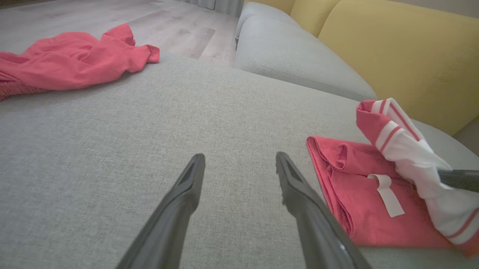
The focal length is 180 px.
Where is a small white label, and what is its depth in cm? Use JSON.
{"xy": [387, 194], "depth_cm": 21.5}
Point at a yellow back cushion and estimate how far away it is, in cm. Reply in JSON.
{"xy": [392, 48], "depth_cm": 75.4}
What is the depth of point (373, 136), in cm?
20.7
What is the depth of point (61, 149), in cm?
17.3
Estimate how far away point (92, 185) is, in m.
0.158
